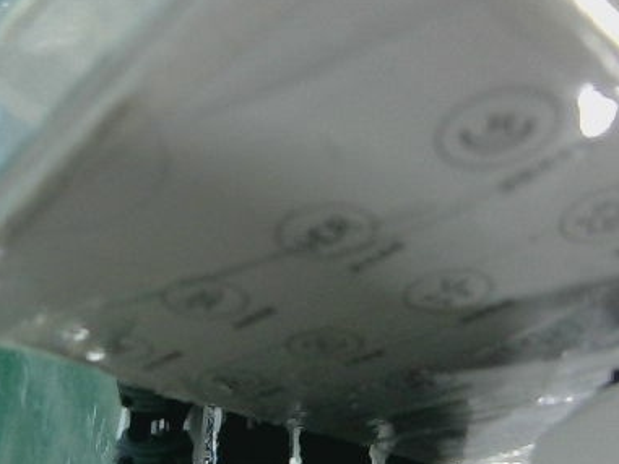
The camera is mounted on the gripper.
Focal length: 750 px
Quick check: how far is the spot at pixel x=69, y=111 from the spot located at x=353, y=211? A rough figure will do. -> 0.03 m
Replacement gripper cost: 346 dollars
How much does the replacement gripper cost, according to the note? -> 346 dollars
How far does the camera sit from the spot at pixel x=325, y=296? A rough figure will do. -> 0.08 m
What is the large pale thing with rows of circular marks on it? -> It looks like some kind of glossy wrapper or packaging printed with a repeated round design.
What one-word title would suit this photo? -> Packaging
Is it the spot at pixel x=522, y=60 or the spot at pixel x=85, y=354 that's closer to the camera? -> The spot at pixel x=522, y=60
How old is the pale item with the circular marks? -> I can't tell its age from the photo.
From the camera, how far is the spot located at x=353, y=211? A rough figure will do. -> 0.07 m
